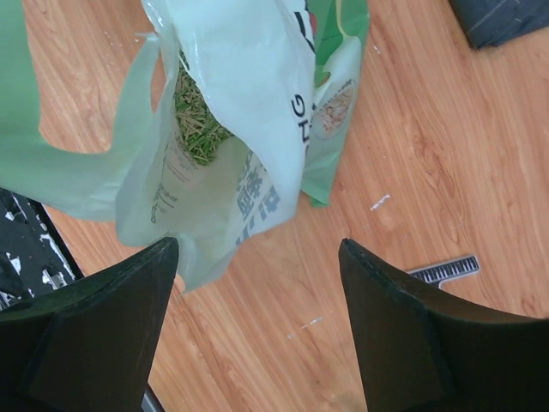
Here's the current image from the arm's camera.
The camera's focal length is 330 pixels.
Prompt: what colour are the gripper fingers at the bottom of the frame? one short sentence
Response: The gripper fingers are black.

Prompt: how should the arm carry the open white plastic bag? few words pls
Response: Keep it upright, opening up

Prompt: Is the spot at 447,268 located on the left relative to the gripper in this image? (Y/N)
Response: N

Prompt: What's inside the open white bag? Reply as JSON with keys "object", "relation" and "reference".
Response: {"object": "green grass-like material", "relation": "in", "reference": "open white bag"}

